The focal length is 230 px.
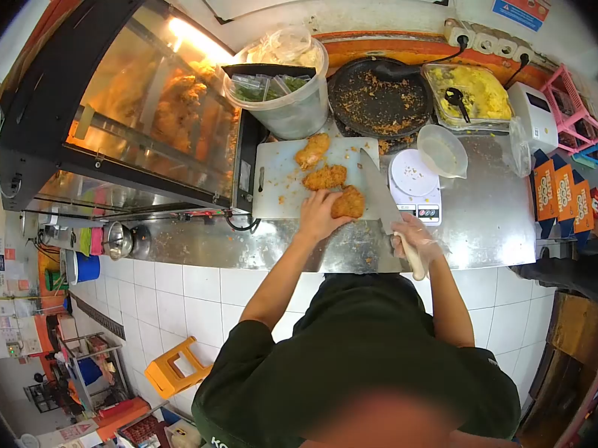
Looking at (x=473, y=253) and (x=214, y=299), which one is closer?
(x=473, y=253)

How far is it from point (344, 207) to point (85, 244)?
152.6 centimetres

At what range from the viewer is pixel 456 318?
338 mm

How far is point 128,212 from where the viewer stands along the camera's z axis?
26.58 inches

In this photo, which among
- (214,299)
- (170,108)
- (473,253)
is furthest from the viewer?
(214,299)

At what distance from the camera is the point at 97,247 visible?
36.86 inches

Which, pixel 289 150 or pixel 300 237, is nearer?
pixel 300 237

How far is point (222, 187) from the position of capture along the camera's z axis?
21.75 inches

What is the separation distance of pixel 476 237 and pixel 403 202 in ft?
0.785

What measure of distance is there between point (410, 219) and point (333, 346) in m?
0.339

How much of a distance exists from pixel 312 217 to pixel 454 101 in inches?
21.08

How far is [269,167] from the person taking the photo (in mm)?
650

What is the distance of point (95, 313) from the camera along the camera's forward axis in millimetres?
2396

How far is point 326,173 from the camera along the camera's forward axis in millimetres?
583

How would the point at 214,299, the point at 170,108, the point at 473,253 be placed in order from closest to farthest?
the point at 170,108
the point at 473,253
the point at 214,299

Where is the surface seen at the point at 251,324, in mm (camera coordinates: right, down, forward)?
(-92, 194, 408)

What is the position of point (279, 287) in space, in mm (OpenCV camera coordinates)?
(-38, 127, 452)

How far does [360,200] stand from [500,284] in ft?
4.742

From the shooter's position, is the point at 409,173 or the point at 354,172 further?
the point at 354,172

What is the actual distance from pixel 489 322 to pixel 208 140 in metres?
1.884

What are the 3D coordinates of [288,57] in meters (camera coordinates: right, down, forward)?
(-0.023, -0.393, 0.437)

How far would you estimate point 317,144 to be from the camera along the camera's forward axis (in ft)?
1.956

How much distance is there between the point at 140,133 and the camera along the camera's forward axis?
27.8 cm
